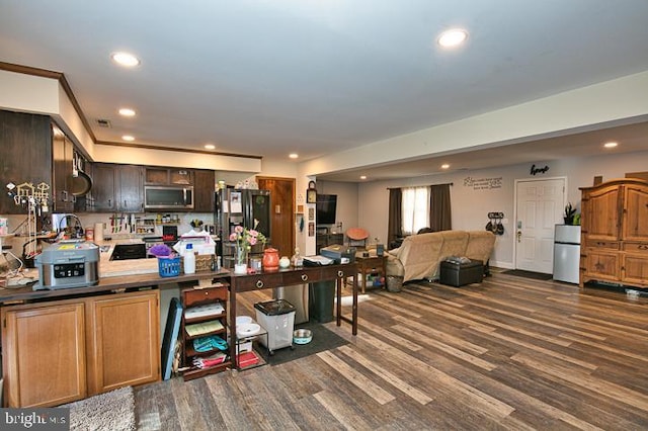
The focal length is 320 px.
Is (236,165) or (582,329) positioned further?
(236,165)

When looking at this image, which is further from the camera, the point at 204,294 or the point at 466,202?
the point at 466,202

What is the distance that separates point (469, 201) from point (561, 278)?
2734 mm

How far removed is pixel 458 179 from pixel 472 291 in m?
3.89

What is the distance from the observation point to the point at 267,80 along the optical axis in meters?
2.70

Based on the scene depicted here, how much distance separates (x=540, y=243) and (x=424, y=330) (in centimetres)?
484

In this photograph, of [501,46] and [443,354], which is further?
[443,354]

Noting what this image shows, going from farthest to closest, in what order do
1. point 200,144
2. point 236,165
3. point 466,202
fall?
point 466,202, point 236,165, point 200,144

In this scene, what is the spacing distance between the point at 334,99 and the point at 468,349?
2.86 m

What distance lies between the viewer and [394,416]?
217 cm

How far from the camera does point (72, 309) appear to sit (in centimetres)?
223

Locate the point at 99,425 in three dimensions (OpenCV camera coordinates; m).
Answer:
(-1.43, 1.34, 2.01)

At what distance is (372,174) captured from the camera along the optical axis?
8977 millimetres

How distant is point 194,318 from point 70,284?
0.90 metres

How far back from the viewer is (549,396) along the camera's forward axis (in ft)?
7.93

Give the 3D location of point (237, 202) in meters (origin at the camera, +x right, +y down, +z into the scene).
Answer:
(-1.58, -0.23, 5.79)

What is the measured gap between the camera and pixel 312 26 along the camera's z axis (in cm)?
191

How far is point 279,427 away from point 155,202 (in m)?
4.76

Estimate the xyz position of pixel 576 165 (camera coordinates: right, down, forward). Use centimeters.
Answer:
(510, -101, 638)

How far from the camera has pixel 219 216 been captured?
592 centimetres

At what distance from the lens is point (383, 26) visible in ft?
6.27

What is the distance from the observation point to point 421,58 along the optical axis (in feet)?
7.55

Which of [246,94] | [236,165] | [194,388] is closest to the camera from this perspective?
[194,388]
